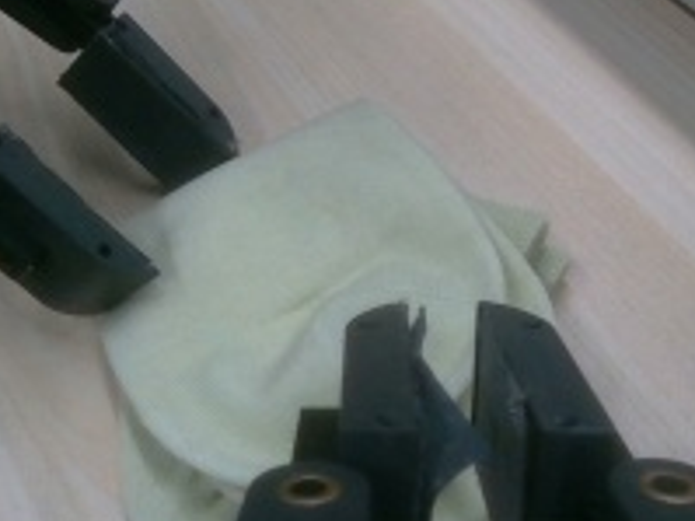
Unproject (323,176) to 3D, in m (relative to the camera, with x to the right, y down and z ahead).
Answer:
(-0.005, -0.018, 0.168)

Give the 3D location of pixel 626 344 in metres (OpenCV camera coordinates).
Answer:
(0.058, 0.017, 0.154)

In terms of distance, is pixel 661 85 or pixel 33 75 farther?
pixel 33 75

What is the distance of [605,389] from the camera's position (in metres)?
0.148

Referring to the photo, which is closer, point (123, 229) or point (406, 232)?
point (406, 232)

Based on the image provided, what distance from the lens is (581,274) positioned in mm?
165

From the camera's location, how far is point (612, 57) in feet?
0.674

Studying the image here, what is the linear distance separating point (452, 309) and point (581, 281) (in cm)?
4.1

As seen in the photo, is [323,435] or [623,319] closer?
[323,435]

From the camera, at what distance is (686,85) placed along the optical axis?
0.196 m

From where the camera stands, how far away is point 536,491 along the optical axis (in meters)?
0.068

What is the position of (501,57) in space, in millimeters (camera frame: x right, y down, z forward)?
(42, -55, 211)

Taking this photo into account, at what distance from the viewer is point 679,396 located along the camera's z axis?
0.145 metres

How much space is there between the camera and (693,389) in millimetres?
146

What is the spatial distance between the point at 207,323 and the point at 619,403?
3.28 inches

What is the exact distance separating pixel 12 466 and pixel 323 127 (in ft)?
0.325

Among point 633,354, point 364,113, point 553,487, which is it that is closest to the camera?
point 553,487

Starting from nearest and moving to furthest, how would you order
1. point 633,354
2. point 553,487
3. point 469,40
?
1. point 553,487
2. point 633,354
3. point 469,40

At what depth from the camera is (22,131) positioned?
21.8cm

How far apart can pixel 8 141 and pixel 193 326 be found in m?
0.048

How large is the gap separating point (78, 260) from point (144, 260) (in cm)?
1.4

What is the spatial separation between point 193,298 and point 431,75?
0.096 m

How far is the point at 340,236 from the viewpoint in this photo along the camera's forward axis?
0.524 ft
